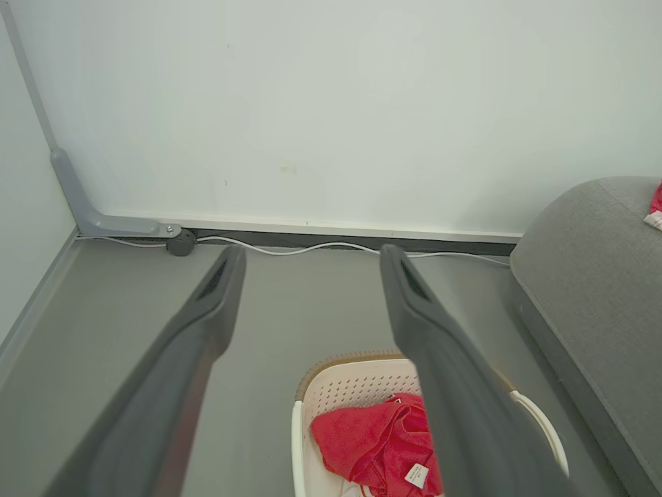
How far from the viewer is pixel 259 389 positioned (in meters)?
0.49

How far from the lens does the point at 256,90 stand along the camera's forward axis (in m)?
0.51

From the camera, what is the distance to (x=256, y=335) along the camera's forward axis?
1.812 feet

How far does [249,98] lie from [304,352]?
417mm

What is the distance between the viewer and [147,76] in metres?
0.46

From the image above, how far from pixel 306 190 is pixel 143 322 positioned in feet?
1.21

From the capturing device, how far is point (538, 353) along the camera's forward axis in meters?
0.63

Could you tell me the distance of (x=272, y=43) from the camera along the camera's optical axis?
1.527 feet

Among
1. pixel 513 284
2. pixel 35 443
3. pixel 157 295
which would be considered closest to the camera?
pixel 35 443

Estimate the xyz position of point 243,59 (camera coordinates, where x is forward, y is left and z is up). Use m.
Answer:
(0.473, 0.129, 0.278)

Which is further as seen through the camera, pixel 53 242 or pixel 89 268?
pixel 89 268

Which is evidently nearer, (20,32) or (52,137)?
(20,32)

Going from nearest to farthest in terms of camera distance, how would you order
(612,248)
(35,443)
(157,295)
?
(35,443) < (612,248) < (157,295)

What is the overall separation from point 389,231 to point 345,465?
453mm

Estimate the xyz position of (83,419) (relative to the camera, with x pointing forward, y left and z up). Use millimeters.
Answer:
(405, 322, -224)

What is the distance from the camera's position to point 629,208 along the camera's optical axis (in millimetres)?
480

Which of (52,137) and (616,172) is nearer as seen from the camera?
(52,137)

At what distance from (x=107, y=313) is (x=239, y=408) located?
27.3 cm

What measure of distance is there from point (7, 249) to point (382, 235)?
0.63 meters

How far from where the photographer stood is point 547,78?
0.56m

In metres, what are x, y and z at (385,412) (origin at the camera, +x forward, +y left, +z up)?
(0.431, -0.067, -0.206)

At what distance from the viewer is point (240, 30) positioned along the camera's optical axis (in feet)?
1.47

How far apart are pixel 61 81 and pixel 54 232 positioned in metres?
0.23
